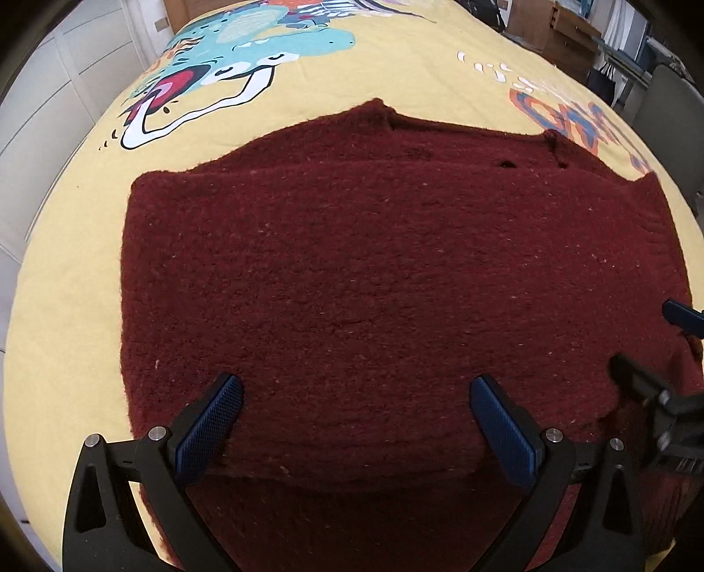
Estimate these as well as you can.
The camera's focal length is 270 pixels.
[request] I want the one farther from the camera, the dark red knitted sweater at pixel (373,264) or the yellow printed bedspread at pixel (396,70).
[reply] the yellow printed bedspread
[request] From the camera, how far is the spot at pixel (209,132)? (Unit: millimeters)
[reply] ~207 millimeters
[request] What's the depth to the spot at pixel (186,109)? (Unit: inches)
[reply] ~9.5 inches
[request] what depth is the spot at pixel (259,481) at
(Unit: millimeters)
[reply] ~93 millimeters
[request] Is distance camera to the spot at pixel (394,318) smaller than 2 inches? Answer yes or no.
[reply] no
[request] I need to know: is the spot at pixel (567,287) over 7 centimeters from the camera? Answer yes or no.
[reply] yes
